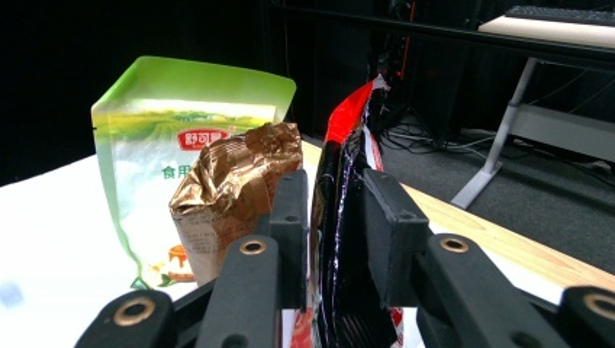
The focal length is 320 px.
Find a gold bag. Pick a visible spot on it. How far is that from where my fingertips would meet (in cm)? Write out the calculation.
Where the fingertips would meet: at (331, 198), depth ≈ 11.2 cm
Gold bag: at (237, 192), depth ≈ 17.1 cm
Ahead = object depth - fingertip depth = 17.1 - 11.2 = 5.9 cm
Right of the fingertips ≈ -4.7 cm
Down from the fingertips ≈ 0.1 cm
Straight-line distance = √(ahead² + right² + down²) = √(5.9² + (-4.7)² + 0.1²) = 7.5 cm
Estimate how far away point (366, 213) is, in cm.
9.2
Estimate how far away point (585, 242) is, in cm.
122.3
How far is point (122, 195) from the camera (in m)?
0.245
